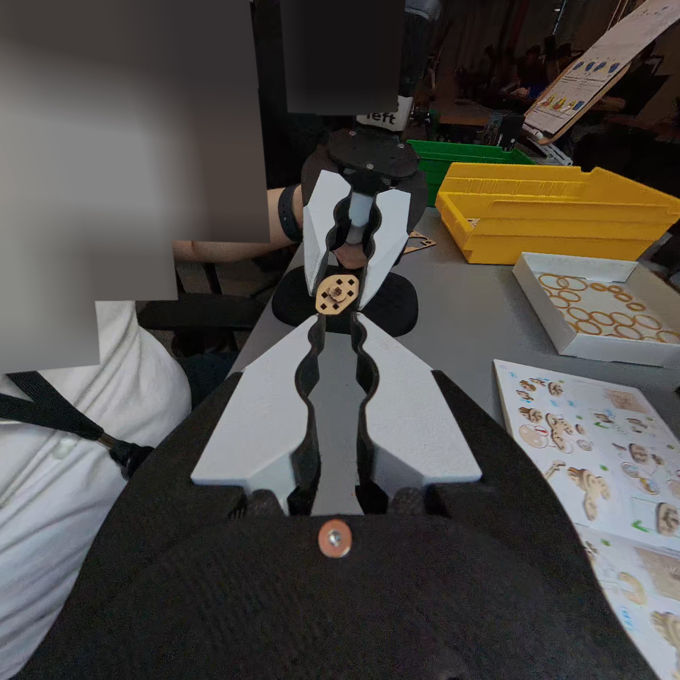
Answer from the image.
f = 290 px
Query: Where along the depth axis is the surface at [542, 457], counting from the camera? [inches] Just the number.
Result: 9.0
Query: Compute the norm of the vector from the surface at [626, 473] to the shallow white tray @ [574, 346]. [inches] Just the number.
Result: 5.5
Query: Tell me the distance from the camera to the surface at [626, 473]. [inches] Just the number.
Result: 8.7
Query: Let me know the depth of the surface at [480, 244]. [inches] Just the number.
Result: 17.3
